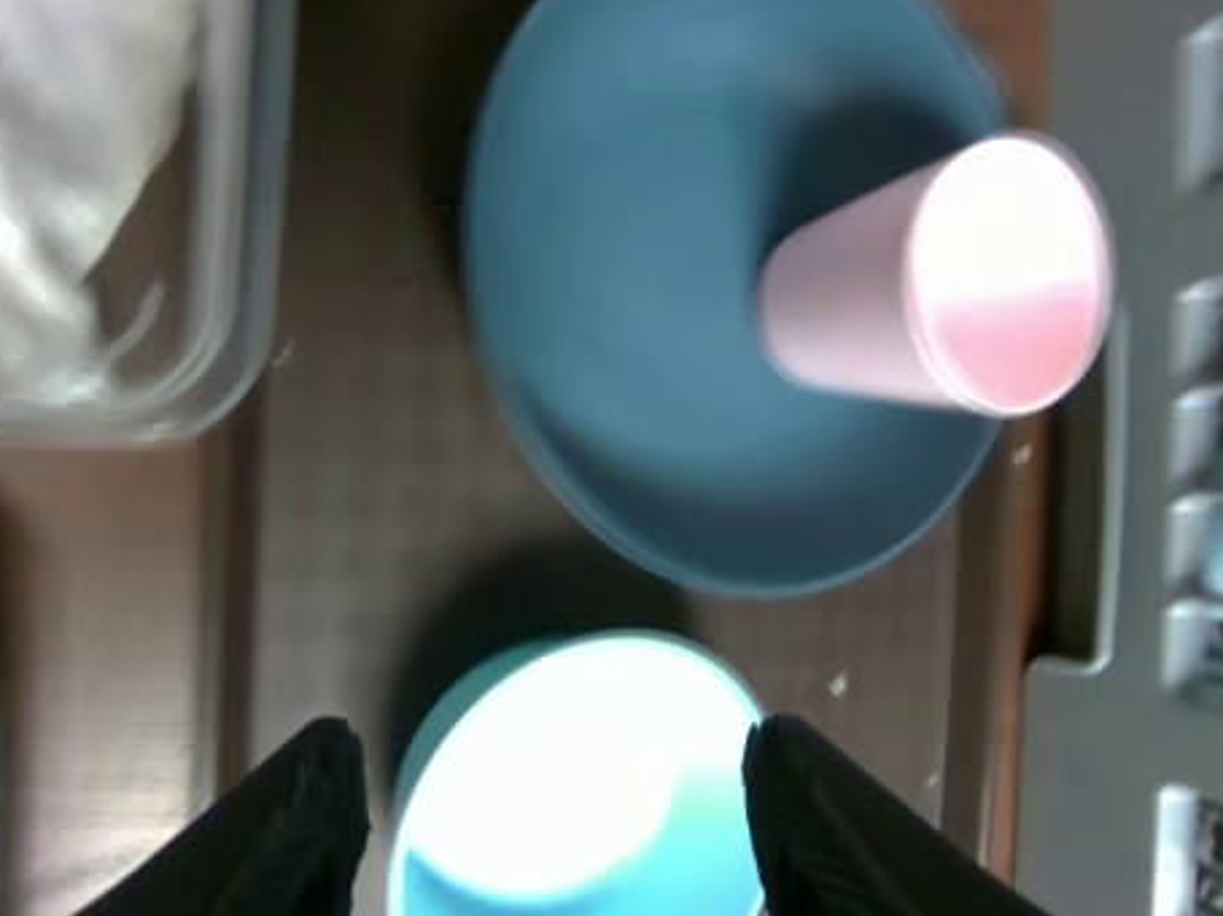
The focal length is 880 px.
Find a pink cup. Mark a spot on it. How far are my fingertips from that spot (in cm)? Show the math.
Where the fingertips would meet: pixel (539, 763), depth ≈ 9.5 cm
Pink cup: pixel (933, 292), depth ≈ 24.2 cm
Forward = object depth - fingertip depth = 24.2 - 9.5 = 14.7 cm
Right of the fingertips ≈ 10.8 cm
Down from the fingertips ≈ -7.9 cm
Distance = √(forward² + right² + down²) = √(14.7² + 10.8² + (-7.9)²) = 19.9 cm
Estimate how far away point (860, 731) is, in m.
0.340
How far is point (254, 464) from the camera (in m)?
0.246
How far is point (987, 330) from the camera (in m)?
0.252
